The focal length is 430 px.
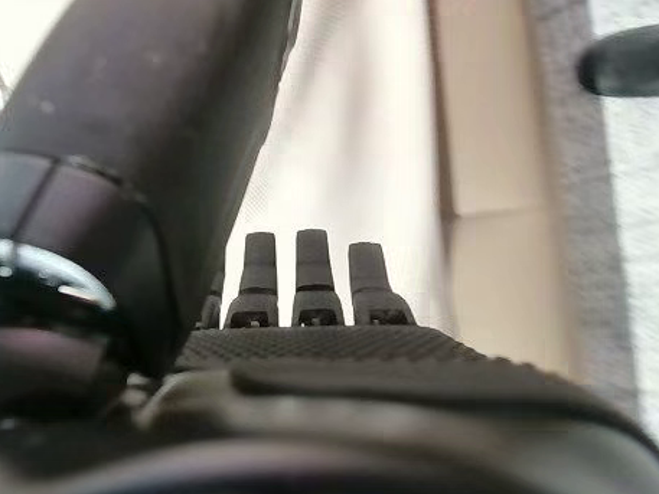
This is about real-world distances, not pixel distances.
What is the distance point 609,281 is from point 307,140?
0.549 metres

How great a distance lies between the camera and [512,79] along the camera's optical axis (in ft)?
1.509

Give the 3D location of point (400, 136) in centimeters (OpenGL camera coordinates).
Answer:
(6.0, 9.8, -39.4)

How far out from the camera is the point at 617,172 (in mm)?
668

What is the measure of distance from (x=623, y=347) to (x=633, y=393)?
6.7 cm

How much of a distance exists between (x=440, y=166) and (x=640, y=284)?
1.296ft

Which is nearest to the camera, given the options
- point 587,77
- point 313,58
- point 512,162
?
point 313,58

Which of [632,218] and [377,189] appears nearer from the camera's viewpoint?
[377,189]

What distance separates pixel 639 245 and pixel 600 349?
0.159 meters

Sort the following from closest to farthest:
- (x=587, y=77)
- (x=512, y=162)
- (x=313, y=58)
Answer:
(x=313, y=58), (x=512, y=162), (x=587, y=77)

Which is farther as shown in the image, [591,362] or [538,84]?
[591,362]

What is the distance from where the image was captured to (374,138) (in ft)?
1.241

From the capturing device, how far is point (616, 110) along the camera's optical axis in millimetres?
655

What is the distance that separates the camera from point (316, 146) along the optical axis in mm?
353

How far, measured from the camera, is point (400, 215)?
39.5cm

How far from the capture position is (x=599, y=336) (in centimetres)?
71.6

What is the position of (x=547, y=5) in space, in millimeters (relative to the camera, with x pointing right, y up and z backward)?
(306, 348, -668)

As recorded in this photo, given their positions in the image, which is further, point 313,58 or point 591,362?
point 591,362

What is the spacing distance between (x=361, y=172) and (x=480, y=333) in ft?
0.766

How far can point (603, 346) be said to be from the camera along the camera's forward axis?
28.16 inches

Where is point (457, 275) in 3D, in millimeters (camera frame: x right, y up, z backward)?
(130, -28, -488)

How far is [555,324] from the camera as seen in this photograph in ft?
1.622

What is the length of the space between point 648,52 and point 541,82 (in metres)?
0.217
